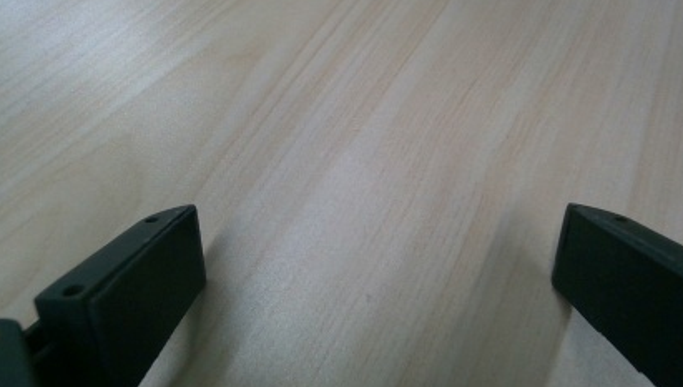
> Assess if point (589, 309) is at a larger distance from the camera than point (486, 273). Answer yes or no.
No.
> Work out which of point (125, 293) and point (308, 180) is closer to the camera.
point (125, 293)
> Relative to the camera, is point (534, 193) nearer than point (660, 323)? Answer yes or no.
No.
